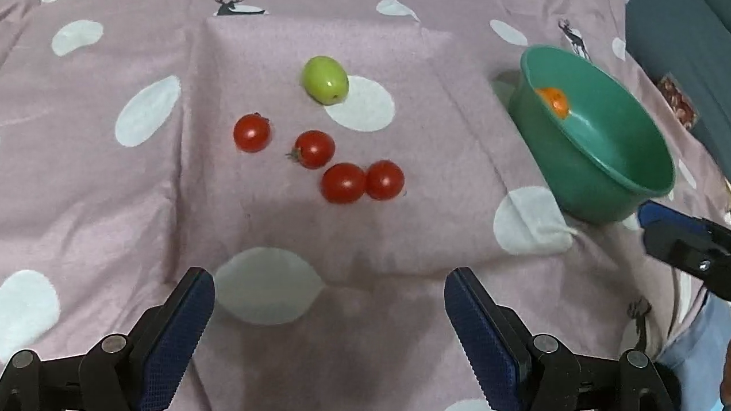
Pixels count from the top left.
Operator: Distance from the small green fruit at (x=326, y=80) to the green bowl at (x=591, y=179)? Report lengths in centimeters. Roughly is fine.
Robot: 23 centimeters
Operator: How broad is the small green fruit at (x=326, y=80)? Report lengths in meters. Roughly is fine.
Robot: 0.05 meters
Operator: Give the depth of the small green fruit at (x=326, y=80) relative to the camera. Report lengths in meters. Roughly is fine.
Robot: 0.29 meters
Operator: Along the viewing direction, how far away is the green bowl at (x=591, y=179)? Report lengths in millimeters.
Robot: 224 millimeters
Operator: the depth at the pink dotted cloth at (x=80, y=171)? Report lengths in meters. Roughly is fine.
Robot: 0.22 meters
